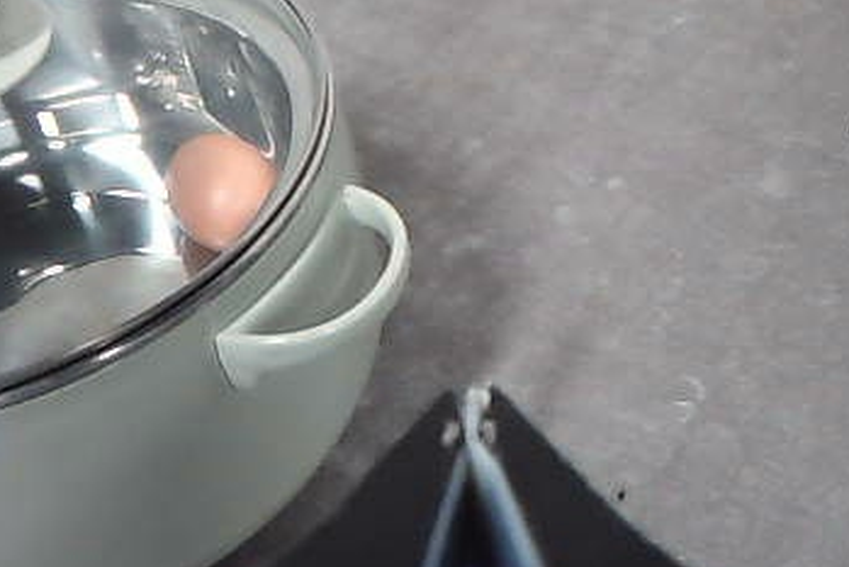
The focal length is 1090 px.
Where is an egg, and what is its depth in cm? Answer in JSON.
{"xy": [217, 173], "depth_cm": 42.6}
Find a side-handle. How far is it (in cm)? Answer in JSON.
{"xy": [249, 354], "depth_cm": 31.6}
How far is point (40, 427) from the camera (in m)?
0.294
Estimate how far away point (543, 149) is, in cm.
54.2
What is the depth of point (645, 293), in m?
0.473
